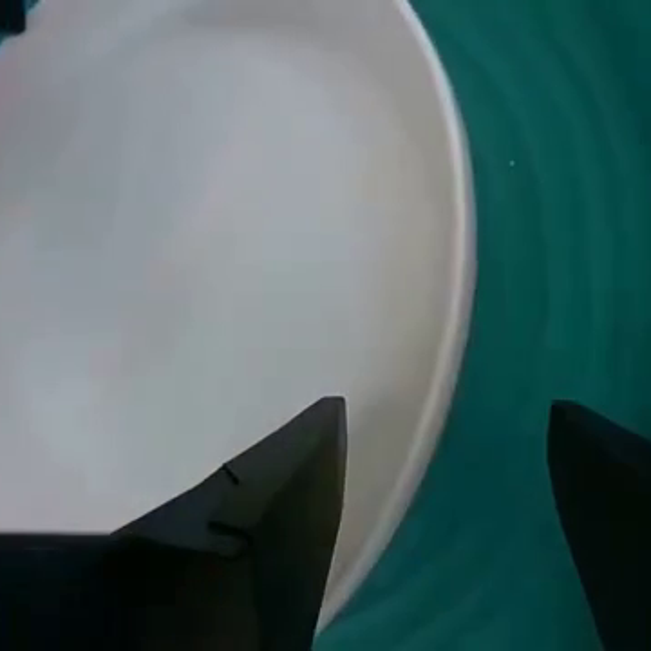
claw tip to the small white plate at (x=163, y=292) distance - 0.093 m
